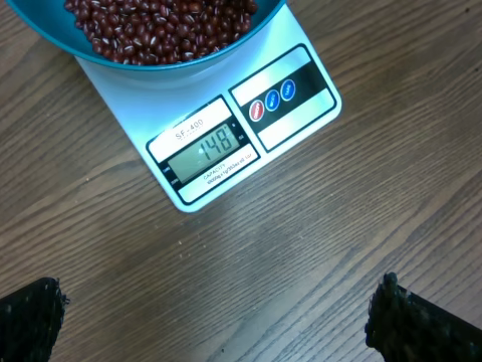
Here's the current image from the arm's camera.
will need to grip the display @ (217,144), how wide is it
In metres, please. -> 0.021
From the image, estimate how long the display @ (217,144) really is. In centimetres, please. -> 5.2
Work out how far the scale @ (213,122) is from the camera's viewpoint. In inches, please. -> 9.6
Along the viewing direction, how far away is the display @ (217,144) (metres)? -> 0.247
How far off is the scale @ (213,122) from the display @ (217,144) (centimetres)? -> 1.7
